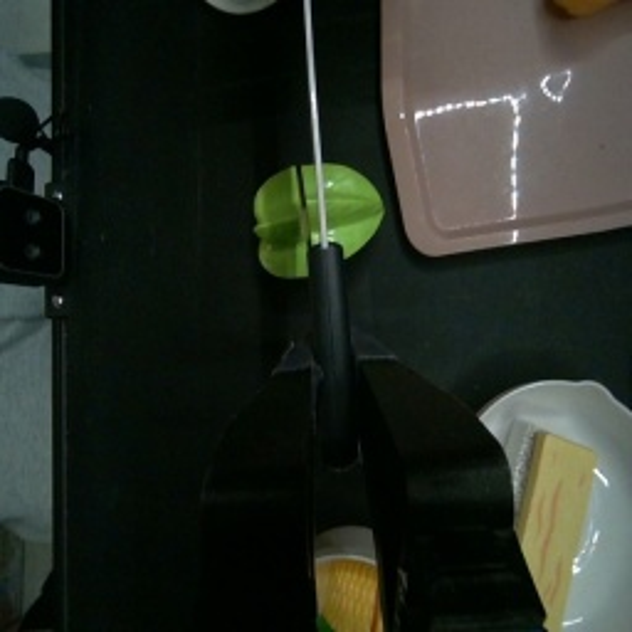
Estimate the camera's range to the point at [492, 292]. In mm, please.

233

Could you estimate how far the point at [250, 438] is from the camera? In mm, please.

83

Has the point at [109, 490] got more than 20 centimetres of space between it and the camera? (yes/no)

Yes

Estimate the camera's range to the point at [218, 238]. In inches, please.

10.5

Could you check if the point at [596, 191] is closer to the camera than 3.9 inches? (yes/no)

No

